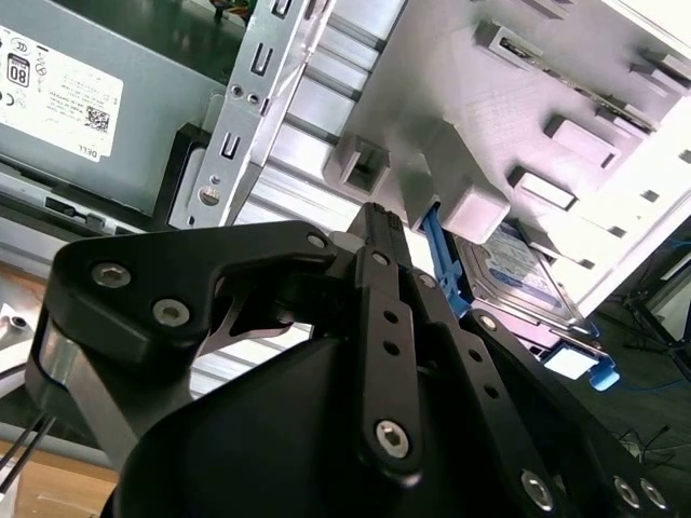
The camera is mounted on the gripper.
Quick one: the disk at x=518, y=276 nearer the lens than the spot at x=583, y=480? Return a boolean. False
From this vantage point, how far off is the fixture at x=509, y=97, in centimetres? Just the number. 32.2
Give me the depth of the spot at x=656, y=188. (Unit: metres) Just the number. 0.365
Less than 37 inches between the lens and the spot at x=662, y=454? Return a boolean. False
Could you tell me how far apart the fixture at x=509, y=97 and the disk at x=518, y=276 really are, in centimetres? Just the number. 13.9
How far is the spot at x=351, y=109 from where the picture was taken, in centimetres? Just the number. 33.8
